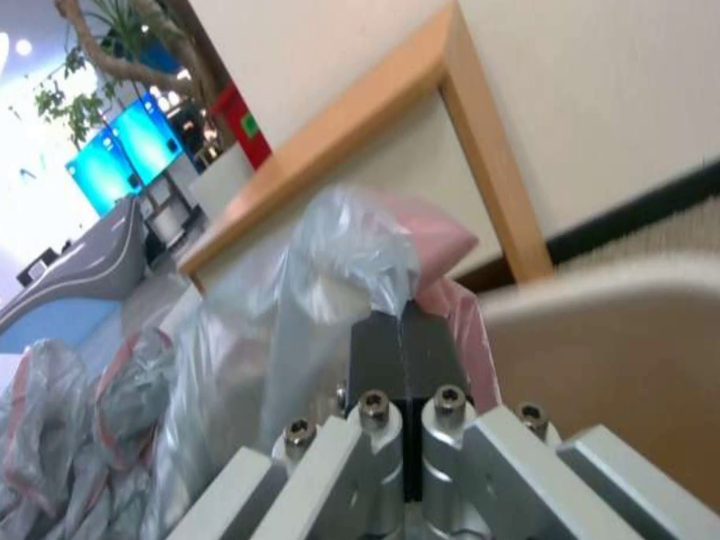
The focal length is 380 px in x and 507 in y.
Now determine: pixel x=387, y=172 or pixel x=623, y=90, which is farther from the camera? Pixel x=623, y=90
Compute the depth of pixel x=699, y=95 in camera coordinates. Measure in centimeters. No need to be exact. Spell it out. Fifty-nine centimetres
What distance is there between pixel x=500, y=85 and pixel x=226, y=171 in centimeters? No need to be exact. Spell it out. Eighty centimetres
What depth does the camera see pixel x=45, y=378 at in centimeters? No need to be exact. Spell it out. Ninety-three centimetres
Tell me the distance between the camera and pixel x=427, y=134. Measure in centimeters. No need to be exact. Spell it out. Thirty-six centimetres
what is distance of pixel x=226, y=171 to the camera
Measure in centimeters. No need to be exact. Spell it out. One hundred fourteen centimetres
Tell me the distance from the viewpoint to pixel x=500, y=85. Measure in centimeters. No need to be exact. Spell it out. Sixty-five centimetres
